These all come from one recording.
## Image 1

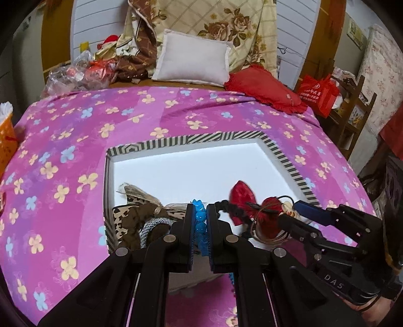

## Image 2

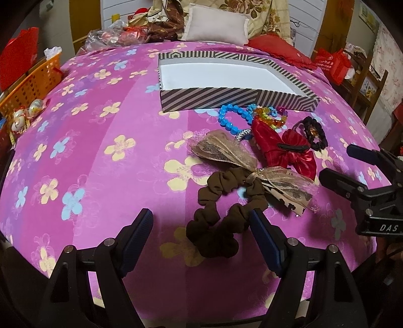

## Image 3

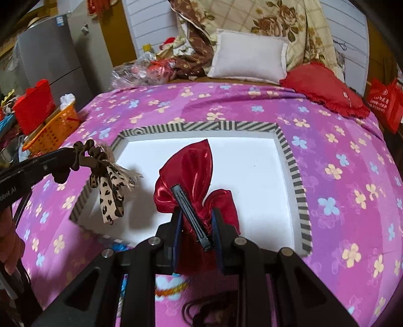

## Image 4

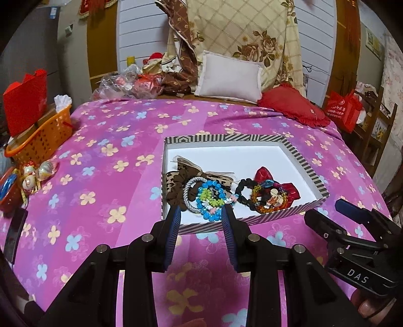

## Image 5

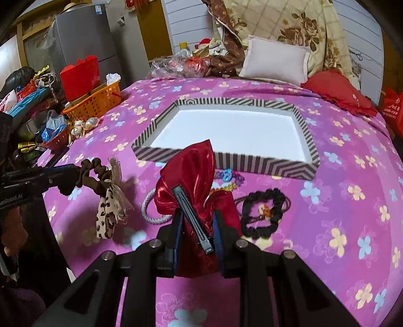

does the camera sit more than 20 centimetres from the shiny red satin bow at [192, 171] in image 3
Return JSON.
{"result": false}
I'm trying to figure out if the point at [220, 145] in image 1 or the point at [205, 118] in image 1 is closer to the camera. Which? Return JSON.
{"result": "point at [220, 145] in image 1"}
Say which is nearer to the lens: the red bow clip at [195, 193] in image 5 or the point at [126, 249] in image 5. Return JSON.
{"result": "red bow clip at [195, 193] in image 5"}
